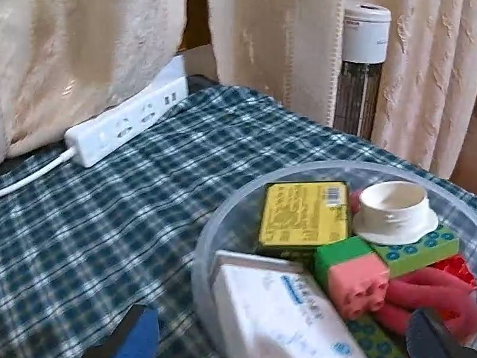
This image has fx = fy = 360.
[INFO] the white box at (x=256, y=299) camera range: 19 cm
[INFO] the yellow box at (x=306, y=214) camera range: 26 cm
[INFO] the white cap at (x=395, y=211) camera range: 24 cm
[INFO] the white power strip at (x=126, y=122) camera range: 40 cm
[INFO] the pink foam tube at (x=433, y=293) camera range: 20 cm
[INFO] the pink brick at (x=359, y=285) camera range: 20 cm
